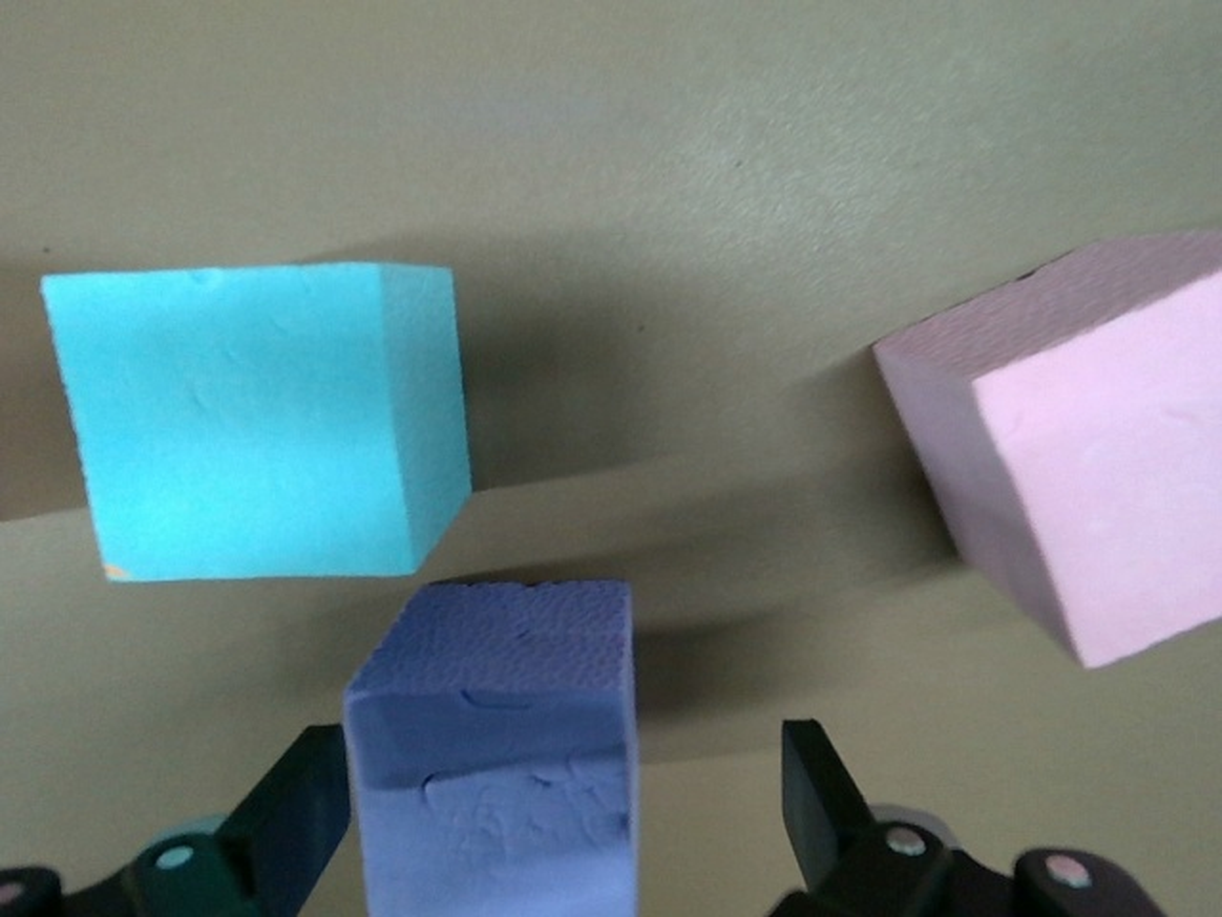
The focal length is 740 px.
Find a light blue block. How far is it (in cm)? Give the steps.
Location: (270, 421)
Endpoints: (251, 269), (263, 576)
Span in the image = sqrt((263 - 251)^2 + (576 - 269)^2) = 307 px
Actual span: about 5.7 cm
Distance from the camera = focal length * actual span / span in the image = 740 * 5.7 / 307 = 13.7 cm
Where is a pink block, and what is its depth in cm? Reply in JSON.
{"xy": [1058, 400], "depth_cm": 12.5}
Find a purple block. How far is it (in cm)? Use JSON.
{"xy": [489, 717], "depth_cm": 14.8}
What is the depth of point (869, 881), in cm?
9.5
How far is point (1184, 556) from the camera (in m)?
0.131
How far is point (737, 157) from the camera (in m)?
0.175
